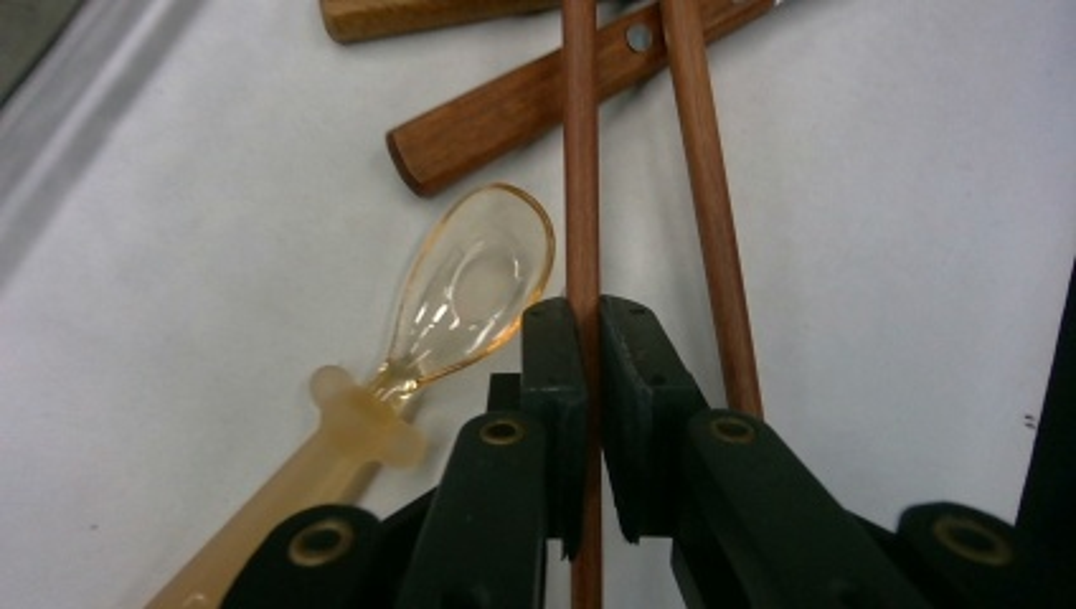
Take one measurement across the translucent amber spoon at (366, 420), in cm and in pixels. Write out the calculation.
Real size ≈ 2.8 cm
Endpoints: (313, 381), (419, 459)
Apparent size = √((419 − 313)² + (459 − 381)²) = 132 px
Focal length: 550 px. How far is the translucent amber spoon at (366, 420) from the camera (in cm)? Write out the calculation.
Distance from the camera = focal length × real size ÷ apparent size = 550 × 2.8 ÷ 132 = 11.7 cm
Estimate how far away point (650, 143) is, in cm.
13.3
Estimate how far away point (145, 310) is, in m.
0.12
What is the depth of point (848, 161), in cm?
13.4
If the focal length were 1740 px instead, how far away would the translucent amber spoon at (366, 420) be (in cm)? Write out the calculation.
Distance from the camera = focal length × real size ÷ apparent size = 1740 × 2.8 ÷ 132 = 36.9 cm
